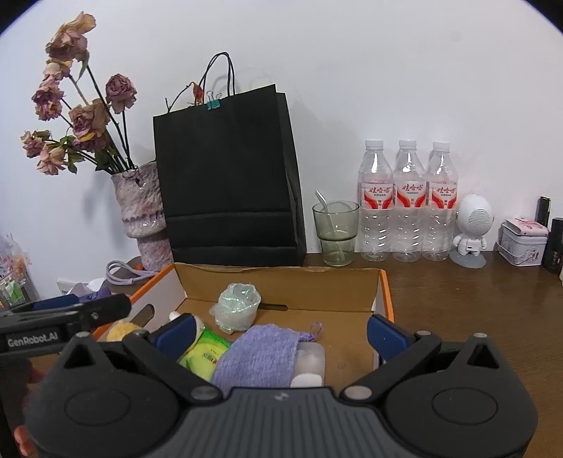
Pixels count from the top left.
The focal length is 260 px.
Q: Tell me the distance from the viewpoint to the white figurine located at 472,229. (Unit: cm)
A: 38.5 centimetres
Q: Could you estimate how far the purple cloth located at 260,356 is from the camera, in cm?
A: 23.9 centimetres
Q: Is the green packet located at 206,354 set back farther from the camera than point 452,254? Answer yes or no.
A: no
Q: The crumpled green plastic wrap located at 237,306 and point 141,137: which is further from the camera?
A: point 141,137
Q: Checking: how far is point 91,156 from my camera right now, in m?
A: 0.426 metres
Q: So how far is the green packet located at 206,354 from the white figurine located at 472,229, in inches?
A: 18.6 inches
